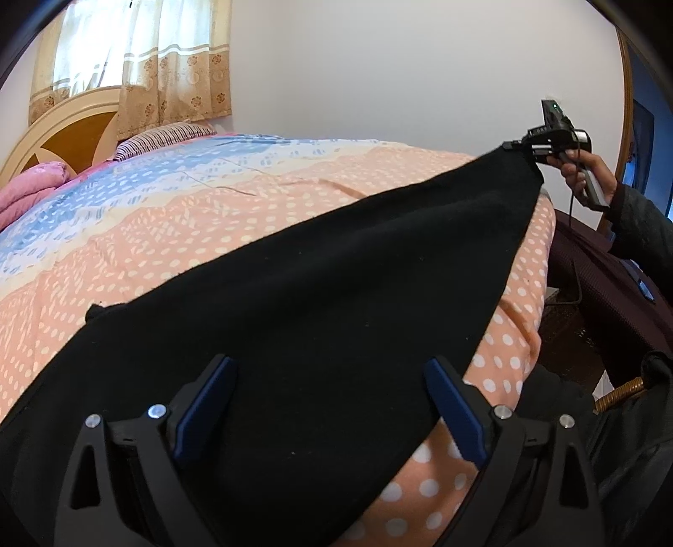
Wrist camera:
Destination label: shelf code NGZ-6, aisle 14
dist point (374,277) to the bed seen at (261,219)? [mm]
approx. 136 mm
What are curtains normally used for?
They are used to block light and give privacy at a window.
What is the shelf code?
The shelf code is NGZ-6.
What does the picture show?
A black cloth is spread over a bed with patterned bedding, while a hand at the right holds a gripper-like device at its far corner.
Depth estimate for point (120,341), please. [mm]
approx. 99 mm
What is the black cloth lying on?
The black cloth is lying on the bed.
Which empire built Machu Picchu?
The Inca Empire
